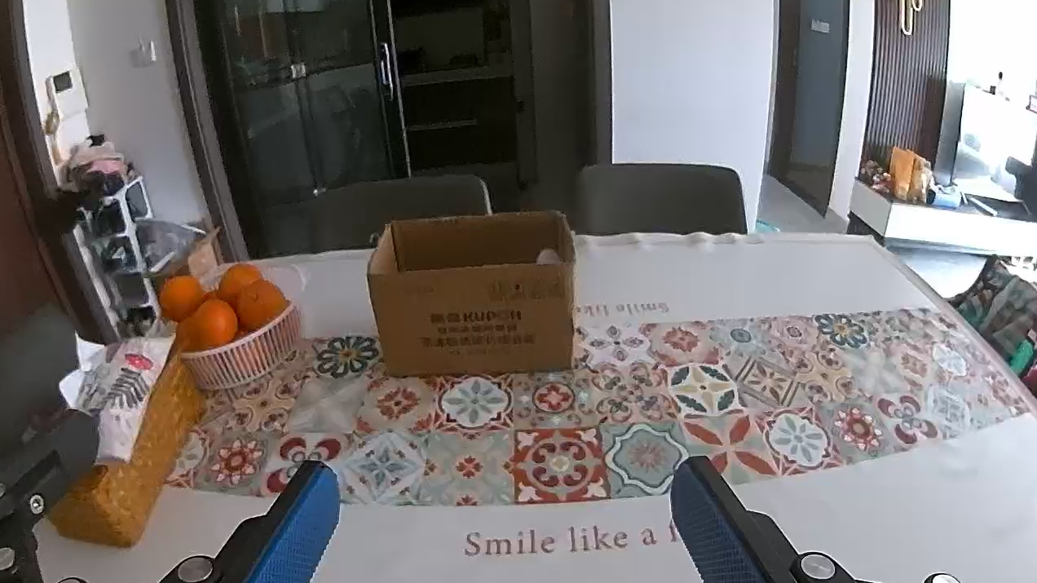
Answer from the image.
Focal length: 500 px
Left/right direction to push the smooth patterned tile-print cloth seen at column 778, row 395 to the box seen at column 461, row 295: left.
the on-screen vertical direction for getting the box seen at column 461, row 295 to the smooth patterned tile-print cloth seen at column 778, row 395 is down
